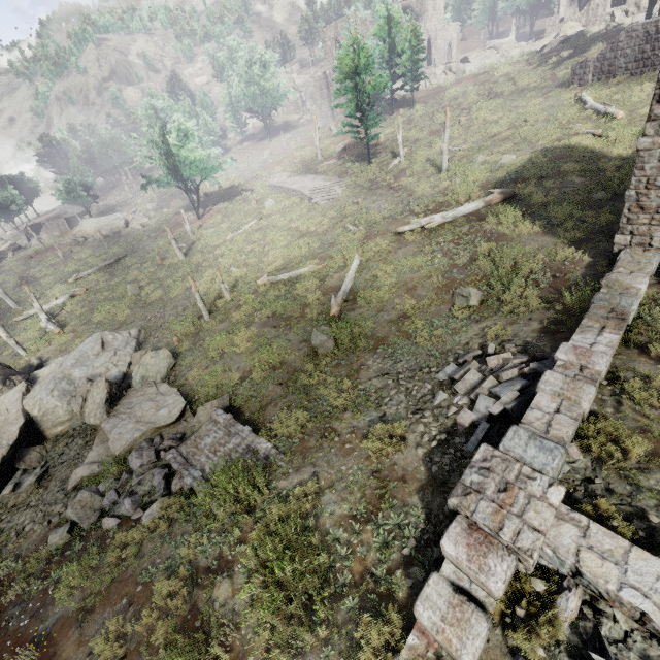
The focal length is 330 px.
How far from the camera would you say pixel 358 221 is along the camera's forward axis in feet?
69.7

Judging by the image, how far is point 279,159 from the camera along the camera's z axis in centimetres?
4716

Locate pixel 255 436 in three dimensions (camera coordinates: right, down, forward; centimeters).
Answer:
(-212, 302, 934)

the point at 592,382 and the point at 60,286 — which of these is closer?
the point at 592,382

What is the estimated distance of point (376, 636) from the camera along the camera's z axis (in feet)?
16.0

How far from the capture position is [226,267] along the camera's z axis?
74.7ft

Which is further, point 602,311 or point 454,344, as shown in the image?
point 454,344

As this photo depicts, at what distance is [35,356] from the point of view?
2112 centimetres

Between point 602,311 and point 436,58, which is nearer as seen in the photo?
point 602,311

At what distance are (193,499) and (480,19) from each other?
355ft

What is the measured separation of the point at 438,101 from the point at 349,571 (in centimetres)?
4537

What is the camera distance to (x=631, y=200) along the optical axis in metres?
9.26

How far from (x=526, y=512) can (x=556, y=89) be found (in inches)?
1328

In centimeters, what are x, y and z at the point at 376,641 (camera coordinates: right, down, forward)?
(70, 463, 490)

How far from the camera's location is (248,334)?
14.0m

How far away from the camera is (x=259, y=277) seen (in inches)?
755

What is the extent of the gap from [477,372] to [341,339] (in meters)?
4.88

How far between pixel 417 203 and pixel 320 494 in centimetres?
1591

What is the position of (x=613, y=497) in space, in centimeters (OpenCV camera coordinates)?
(448, 265, 523)

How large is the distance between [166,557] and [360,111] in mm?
31983

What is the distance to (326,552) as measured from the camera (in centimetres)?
635

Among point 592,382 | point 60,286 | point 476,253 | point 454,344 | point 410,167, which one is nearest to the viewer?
point 592,382

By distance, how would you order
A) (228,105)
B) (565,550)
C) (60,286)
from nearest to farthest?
1. (565,550)
2. (60,286)
3. (228,105)
